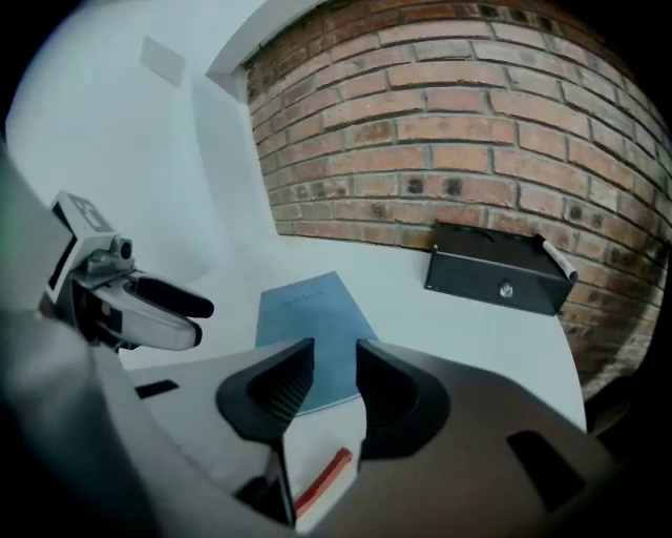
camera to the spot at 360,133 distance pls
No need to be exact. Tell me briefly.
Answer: About 29 centimeters from the camera.
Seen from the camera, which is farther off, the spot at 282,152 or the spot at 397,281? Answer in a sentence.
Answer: The spot at 282,152 is further away.
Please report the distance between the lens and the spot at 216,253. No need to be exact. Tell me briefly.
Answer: 46 centimeters or so.
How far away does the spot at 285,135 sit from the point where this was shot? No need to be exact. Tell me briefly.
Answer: 38 centimeters or so.
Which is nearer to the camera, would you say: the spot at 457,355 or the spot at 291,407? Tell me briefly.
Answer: The spot at 291,407, it seems.
